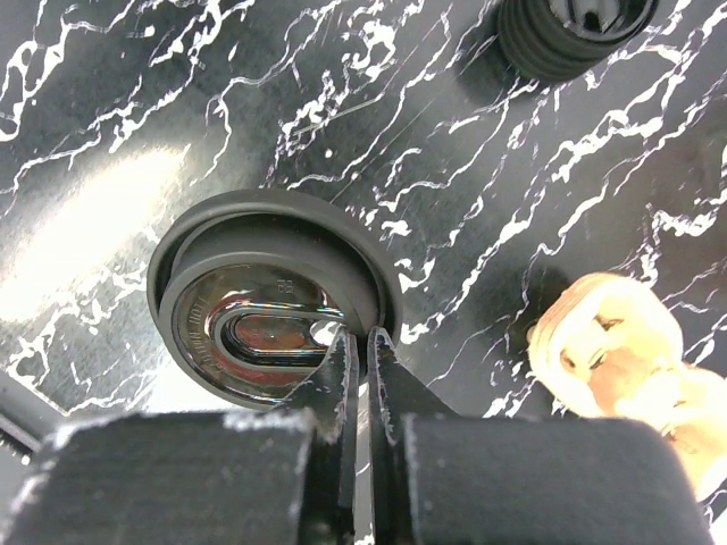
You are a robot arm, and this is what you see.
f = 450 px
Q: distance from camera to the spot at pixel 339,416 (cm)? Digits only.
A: 7.8
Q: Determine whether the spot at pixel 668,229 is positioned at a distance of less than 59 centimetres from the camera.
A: Yep
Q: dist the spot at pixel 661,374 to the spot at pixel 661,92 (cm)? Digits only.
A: 25.1
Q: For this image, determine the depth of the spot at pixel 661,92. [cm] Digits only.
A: 39.8
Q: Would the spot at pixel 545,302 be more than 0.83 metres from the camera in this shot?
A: Nope
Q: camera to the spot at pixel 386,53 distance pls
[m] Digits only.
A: 0.354
